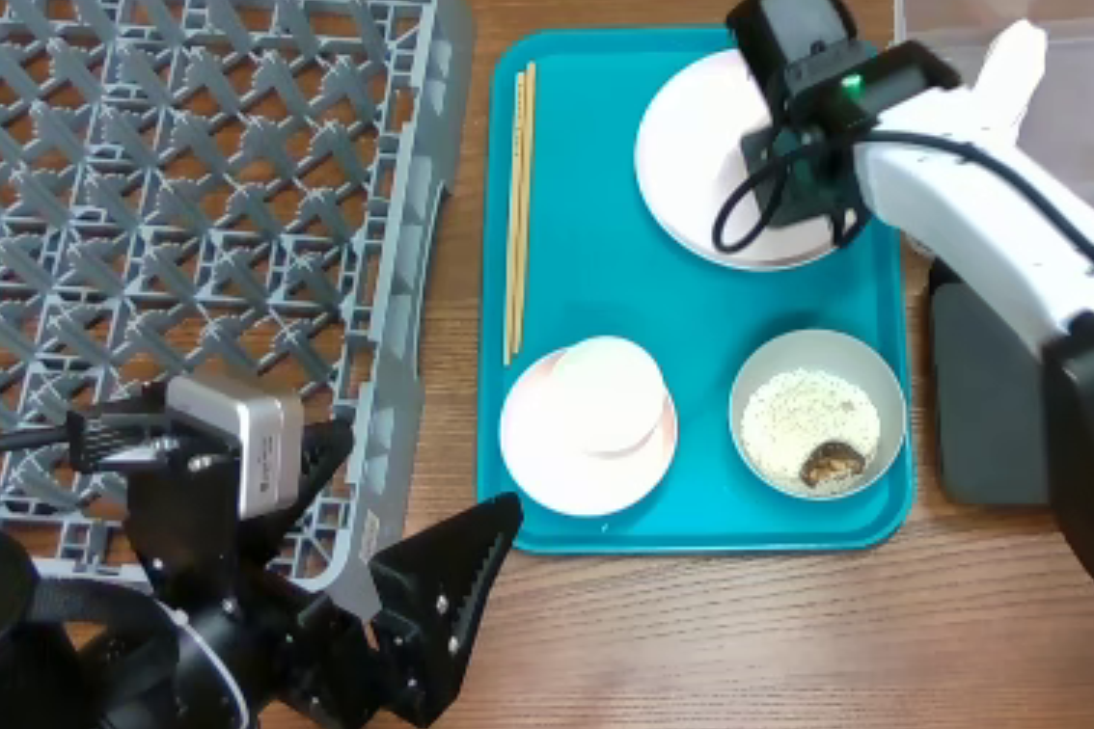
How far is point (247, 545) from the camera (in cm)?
46.8
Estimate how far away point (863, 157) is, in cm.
65.8
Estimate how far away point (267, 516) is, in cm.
54.6
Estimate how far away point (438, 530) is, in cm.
46.8
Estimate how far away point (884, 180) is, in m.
0.649
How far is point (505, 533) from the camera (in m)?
0.499
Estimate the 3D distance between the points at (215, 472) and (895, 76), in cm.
37.6
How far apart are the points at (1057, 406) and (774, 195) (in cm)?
35.4
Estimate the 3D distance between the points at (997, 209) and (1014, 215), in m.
0.009
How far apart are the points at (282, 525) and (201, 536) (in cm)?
8.1
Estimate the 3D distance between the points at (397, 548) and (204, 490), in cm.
8.7
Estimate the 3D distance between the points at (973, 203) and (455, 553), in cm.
28.0
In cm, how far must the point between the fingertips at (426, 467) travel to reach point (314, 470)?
5.3
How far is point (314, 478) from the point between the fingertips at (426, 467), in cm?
5.3
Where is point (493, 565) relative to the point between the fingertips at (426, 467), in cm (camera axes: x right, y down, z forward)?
3.2, 3.3, -4.0
